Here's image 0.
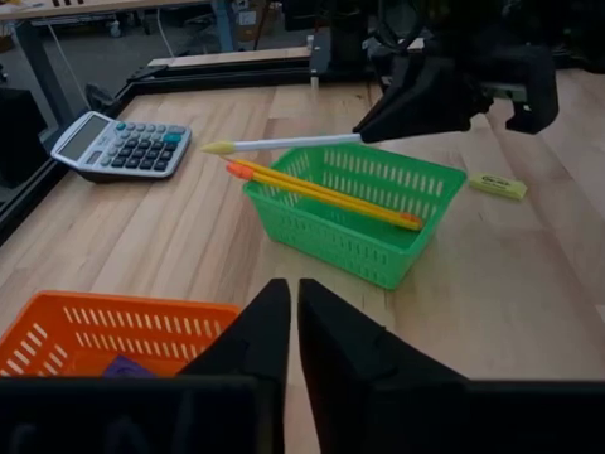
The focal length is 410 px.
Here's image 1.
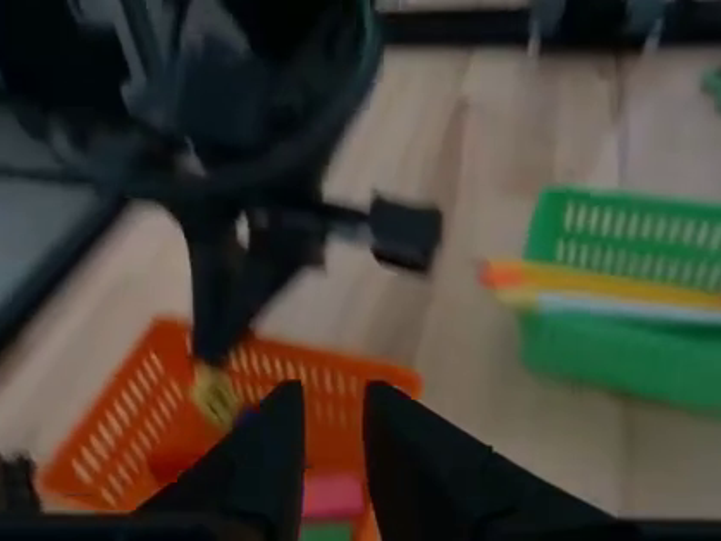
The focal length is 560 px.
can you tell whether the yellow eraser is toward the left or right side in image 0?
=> Right
